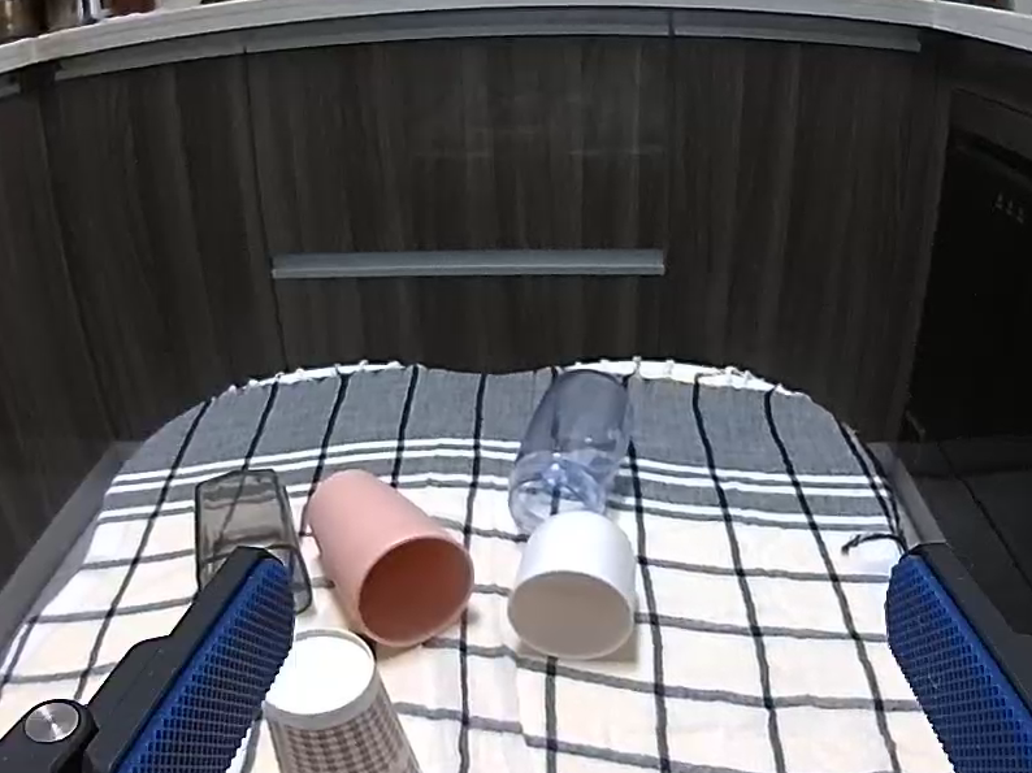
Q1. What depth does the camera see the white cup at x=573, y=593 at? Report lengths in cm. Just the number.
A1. 40.2

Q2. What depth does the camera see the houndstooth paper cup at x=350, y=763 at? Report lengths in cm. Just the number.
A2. 28.4

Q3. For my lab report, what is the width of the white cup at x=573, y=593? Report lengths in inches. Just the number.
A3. 2.4

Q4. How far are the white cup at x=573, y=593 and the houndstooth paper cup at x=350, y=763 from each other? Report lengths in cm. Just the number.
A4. 15.3

